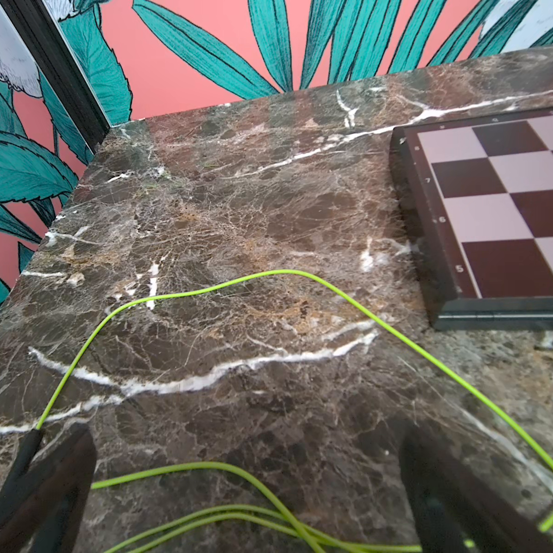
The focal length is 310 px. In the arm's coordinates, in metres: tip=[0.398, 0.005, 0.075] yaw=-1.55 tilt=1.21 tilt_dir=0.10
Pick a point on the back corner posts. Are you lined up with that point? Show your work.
Back corner posts: at (55, 67)
Where the gripper would land if lowered vertically: (272, 480)
Offset right in the image ≈ -0.221 m
Offset up in the image ≈ 0.382 m
Image right, in the arm's axes = (cos(yaw), sin(yaw)) = (cos(-1.55), sin(-1.55)) = (0.021, -1.000)
Image up, in the arm's axes = (-sin(yaw), cos(yaw)) = (1.000, 0.021)
Move = offset right * image right + offset up * image up = -0.221 * (0.021, -1.000) + 0.382 * (1.000, 0.021) = (0.377, 0.229) m
Goal = tip + move = (0.398, 0.005) + (0.377, 0.229) = (0.775, 0.234) m
Length of the move = sqrt(0.377^2 + 0.229^2) = 0.441 m
Lined up (within 0.02 m)? 0.441 >= 0.02, so no
